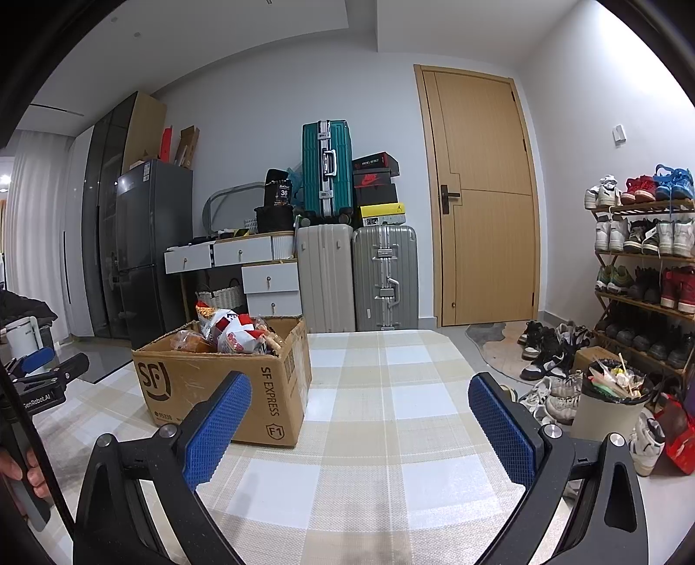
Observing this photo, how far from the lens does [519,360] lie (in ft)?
4.237

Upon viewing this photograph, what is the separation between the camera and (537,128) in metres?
1.562

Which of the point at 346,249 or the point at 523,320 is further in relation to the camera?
the point at 523,320

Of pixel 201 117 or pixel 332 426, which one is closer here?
pixel 332 426

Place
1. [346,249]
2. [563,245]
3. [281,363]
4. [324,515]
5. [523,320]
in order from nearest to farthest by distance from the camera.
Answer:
[324,515]
[281,363]
[346,249]
[563,245]
[523,320]

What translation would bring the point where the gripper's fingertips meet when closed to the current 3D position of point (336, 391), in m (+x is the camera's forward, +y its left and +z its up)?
(0.211, 0.030, -0.086)

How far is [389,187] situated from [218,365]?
1498 millimetres

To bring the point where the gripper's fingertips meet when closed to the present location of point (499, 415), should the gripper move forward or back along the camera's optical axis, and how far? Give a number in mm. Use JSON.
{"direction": "back", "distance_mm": 55}

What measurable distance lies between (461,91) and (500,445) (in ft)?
8.130

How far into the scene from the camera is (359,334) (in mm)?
568

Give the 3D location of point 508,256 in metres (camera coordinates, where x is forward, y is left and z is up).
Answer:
(1.869, -1.187, 0.340)

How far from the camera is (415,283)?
1.429 m

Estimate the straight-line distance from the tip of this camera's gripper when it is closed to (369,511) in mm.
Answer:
125

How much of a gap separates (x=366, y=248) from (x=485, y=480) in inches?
51.20

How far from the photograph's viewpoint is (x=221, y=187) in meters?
1.750

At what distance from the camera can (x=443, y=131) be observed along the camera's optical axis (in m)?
1.687

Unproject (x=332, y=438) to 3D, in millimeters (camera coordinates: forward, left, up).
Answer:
(245, 27, -142)

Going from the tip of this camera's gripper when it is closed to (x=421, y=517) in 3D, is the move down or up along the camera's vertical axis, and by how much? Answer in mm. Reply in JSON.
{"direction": "down", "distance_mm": 122}

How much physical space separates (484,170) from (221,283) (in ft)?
6.941

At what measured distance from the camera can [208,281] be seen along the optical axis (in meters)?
1.653

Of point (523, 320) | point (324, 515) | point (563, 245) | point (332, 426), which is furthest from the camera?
point (523, 320)

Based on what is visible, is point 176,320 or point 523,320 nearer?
point 176,320

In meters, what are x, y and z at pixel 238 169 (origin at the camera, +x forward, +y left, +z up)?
(1.723, 0.919, 0.992)

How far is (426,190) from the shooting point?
1.787 m

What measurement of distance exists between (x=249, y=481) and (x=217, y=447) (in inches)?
6.31

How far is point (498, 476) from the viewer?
16.6cm

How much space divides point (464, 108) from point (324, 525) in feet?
7.980
